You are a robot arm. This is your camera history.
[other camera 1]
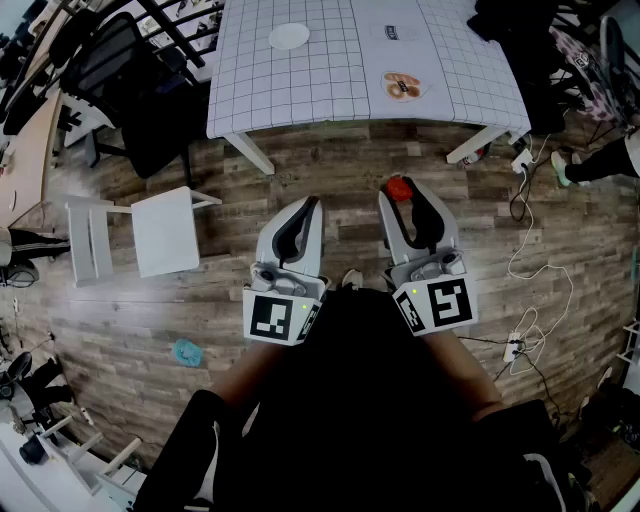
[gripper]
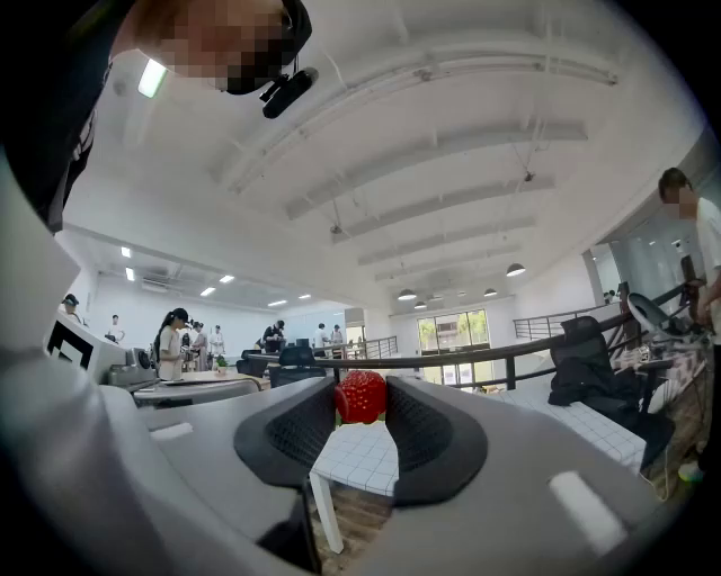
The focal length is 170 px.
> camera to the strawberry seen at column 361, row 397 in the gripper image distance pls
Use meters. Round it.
0.1 metres.
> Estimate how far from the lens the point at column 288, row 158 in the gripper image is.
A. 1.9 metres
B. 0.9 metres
A
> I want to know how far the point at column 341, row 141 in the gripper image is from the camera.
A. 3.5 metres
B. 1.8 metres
B
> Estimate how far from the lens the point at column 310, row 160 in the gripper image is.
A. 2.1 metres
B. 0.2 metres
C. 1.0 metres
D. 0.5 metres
A
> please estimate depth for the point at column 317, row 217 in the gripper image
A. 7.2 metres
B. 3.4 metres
B
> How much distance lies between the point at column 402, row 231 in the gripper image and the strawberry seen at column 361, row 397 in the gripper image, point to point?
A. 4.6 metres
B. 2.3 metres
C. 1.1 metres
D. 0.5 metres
A
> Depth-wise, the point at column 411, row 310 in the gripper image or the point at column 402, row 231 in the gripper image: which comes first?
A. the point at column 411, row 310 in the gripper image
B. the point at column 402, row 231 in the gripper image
B
